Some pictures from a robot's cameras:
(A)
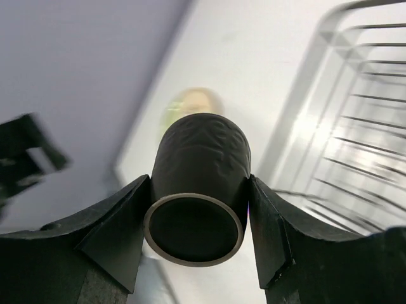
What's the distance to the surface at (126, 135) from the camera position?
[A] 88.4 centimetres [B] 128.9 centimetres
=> A
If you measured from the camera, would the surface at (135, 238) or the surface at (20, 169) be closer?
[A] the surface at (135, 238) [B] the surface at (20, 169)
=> A
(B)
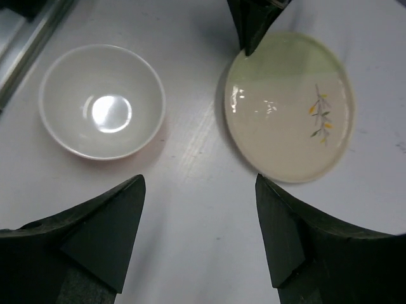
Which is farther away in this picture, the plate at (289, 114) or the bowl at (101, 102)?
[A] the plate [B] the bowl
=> A
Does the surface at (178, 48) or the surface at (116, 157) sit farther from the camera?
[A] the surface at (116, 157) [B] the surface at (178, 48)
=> B
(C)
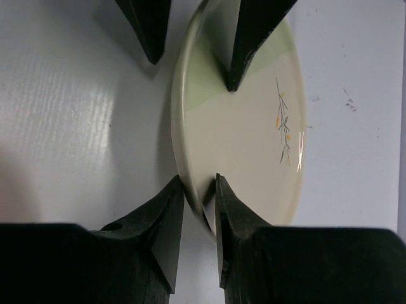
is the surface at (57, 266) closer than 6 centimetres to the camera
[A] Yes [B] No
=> A
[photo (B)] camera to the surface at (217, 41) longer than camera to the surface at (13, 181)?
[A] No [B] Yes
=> B
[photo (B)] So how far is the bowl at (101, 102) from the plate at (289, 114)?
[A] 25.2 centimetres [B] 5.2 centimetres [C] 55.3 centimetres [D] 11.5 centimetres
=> A
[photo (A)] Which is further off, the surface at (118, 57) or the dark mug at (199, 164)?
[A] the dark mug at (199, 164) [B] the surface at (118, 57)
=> B
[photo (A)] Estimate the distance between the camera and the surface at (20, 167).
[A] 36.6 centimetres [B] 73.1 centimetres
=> A
